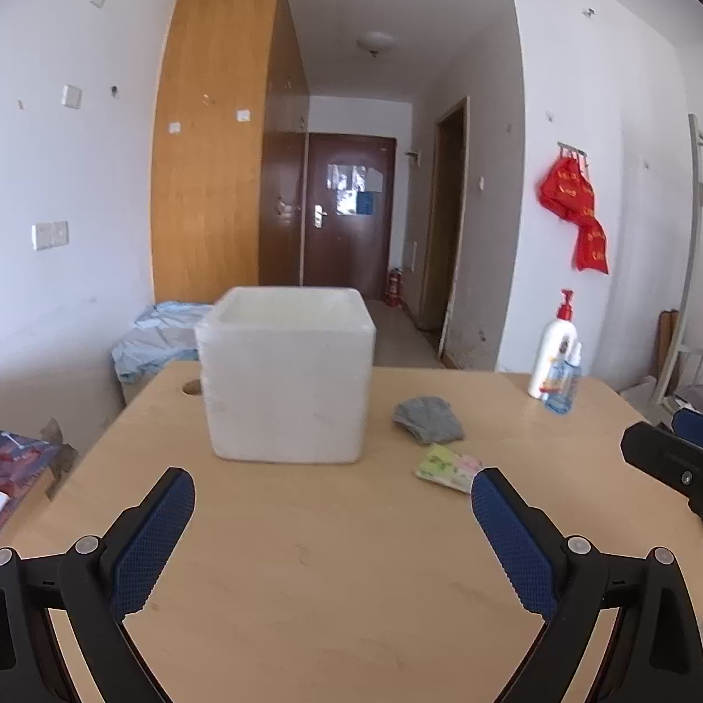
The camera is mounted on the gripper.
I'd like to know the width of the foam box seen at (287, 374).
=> Around 17.0 cm across.
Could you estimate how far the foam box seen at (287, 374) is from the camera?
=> Close to 33.4 cm.
